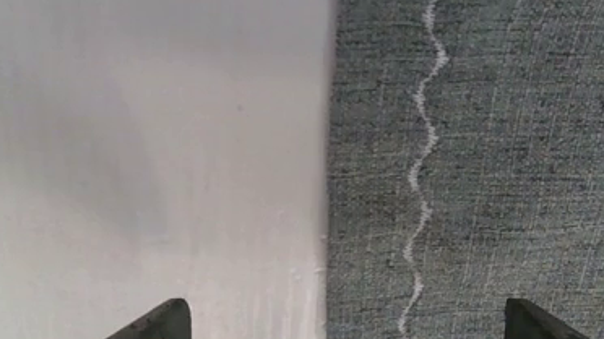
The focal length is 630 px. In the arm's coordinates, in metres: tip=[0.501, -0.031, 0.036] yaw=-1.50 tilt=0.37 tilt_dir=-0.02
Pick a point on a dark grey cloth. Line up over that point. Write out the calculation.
Dark grey cloth: at (601, 88)
Where the gripper would land: (344, 274)
Offset right in the picture: about 0.059 m
Offset up in the picture: about 0.048 m
Picture right, in the arm's axes = (cos(yaw), sin(yaw)) = (cos(-1.50), sin(-1.50)) = (0.071, -0.997)
Picture up, in the arm's axes = (-sin(yaw), cos(yaw)) = (0.997, 0.071)
Move = offset right * picture right + offset up * picture up = 0.059 * (0.071, -0.997) + 0.048 * (0.997, 0.071) = (0.052, -0.055) m
Goal = tip + move = (0.501, -0.031) + (0.052, -0.055) = (0.553, -0.086) m
Distance to move = sqrt(0.052^2 + (-0.055)^2) = 0.076 m
Lined up already (within 0.02 m)? 0.076 >= 0.02, so no
